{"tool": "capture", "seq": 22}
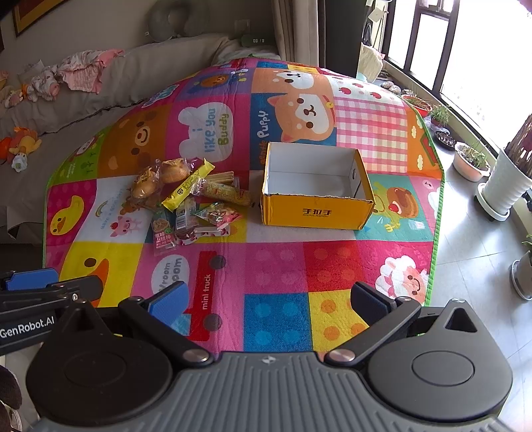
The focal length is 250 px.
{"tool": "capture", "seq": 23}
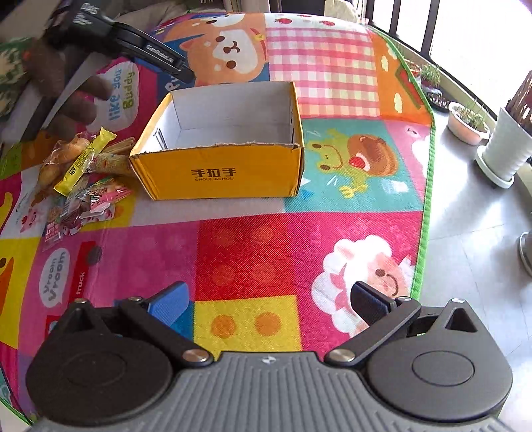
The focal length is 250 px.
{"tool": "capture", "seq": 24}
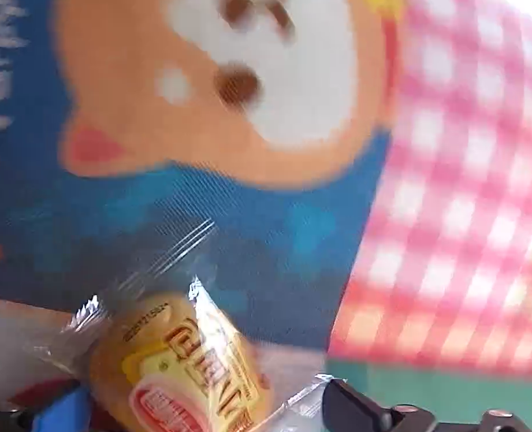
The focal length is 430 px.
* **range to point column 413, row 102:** 6.7 inches
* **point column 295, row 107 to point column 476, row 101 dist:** 3.3 inches
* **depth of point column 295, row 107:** 6.6 inches
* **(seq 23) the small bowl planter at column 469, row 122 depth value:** 46.7 inches
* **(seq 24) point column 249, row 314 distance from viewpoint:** 7.4 inches
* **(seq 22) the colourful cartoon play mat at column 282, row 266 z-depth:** 16.1 inches
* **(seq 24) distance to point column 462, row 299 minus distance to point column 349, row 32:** 1.3 inches
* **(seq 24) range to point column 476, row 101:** 6.9 inches
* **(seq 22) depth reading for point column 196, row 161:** 21.1 inches
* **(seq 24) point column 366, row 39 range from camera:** 6.5 inches
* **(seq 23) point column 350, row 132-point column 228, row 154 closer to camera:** point column 228, row 154
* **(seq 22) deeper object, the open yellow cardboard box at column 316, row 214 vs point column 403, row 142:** point column 403, row 142
